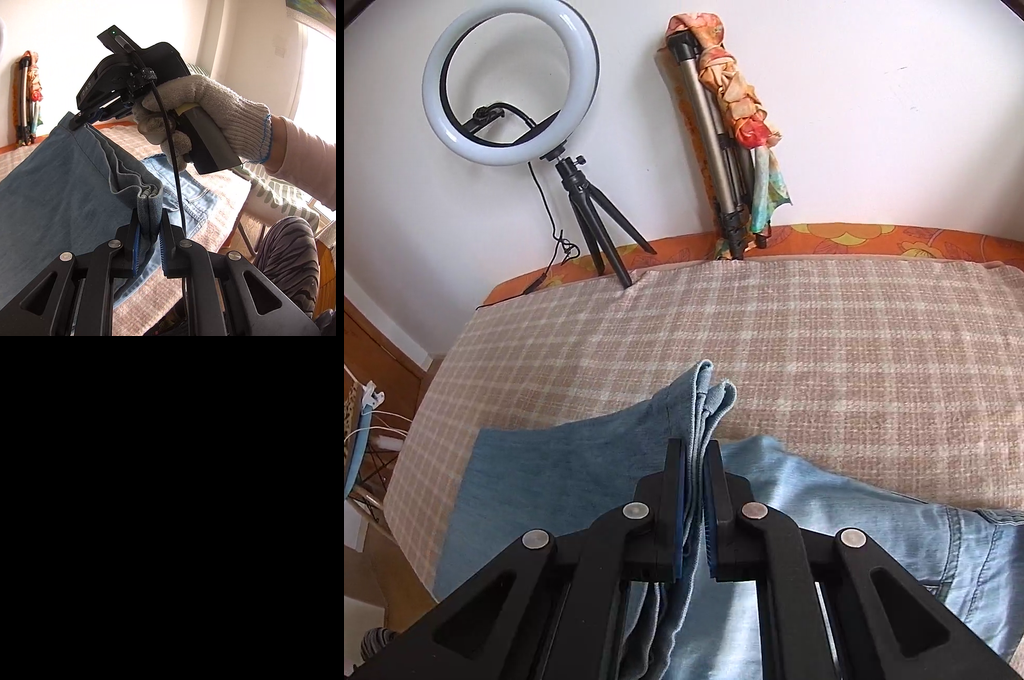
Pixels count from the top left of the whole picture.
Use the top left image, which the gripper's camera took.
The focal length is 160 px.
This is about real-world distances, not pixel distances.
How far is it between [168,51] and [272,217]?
0.626 meters

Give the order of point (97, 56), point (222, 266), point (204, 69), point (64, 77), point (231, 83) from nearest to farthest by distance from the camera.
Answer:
point (222, 266)
point (64, 77)
point (97, 56)
point (204, 69)
point (231, 83)

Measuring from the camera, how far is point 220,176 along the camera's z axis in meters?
0.475

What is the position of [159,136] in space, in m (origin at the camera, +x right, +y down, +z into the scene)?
(-0.007, -0.026, 0.135)

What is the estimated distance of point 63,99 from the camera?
18.25 inches

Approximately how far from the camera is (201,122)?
12.5 cm

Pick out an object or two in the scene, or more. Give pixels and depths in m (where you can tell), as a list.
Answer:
- pants [150, 204]
- patterned cushion [277, 191]: 0.536 m
- checked bed cover [210, 181]: 0.433 m

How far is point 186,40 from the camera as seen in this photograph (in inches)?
30.21

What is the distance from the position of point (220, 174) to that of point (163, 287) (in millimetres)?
380

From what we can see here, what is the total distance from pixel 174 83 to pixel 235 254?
0.419ft

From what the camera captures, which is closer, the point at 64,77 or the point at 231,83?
the point at 64,77

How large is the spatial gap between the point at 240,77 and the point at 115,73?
141.3cm

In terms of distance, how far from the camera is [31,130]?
0.355m

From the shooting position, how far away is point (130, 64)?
0.341 feet

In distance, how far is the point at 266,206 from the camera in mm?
505

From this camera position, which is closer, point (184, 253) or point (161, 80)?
point (184, 253)

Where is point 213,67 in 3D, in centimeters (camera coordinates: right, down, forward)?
(35.9, -73.2, 97.6)

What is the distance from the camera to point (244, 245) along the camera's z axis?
0.776 m
